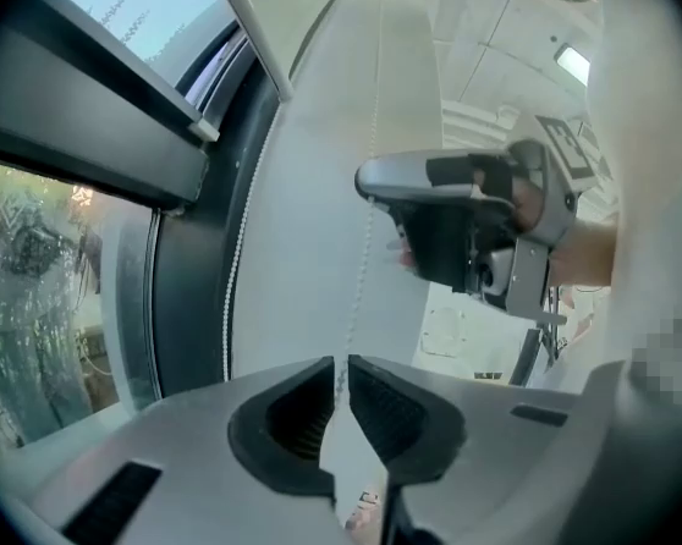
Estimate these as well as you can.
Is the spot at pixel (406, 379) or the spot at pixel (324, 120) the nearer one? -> The spot at pixel (406, 379).
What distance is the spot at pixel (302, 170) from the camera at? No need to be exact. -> 20 cm.
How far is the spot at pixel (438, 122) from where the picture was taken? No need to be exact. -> 18 cm.
